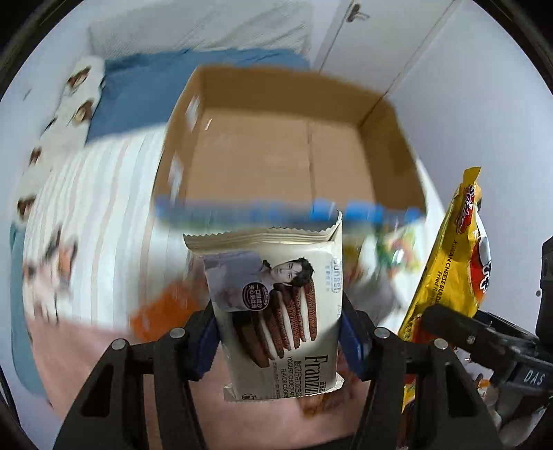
Which is farther from the spot the photo was taken from, pixel (202, 303) or pixel (213, 327)? Reply in plain English. -> Farther: pixel (202, 303)
Roughly how much farther back than pixel (337, 410) is pixel (409, 109)? In cm, please. Reply in plain English. -> Pixel (409, 109) is farther by 131.9 cm.
In this picture, how far from the camera is pixel (263, 300)? In cm, please. Reply in plain English. -> Maybe 9.1 cm.
what depth is pixel (245, 391) at
In cm, please. Reply in plain English. -> About 9.7 cm from the camera.
Pixel (245, 391) is how far from pixel (337, 410)? In cm, please. Reply in plain English. -> Looks like 24.7 cm.
